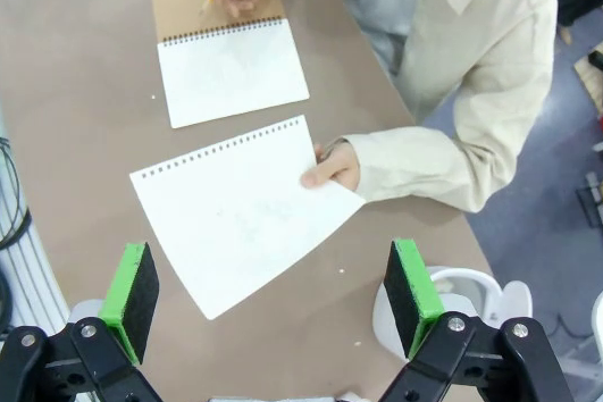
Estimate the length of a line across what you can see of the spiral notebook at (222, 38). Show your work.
Real size: about 21.0 cm
Opposite edges: (158, 52), (289, 24)
Apparent size = sqrt((289 - 158)^2 + (52 - 24)^2) = 134 px
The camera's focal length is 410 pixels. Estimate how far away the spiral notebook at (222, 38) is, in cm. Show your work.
Depth = focal length * real size / apparent size = 410 * 21.0 / 134 = 64.3 cm
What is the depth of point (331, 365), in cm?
53.3
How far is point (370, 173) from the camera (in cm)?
48.7
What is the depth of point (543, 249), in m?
1.590
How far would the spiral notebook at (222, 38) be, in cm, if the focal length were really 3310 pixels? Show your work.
Depth = focal length * real size / apparent size = 3310 * 21.0 / 134 = 518.7 cm
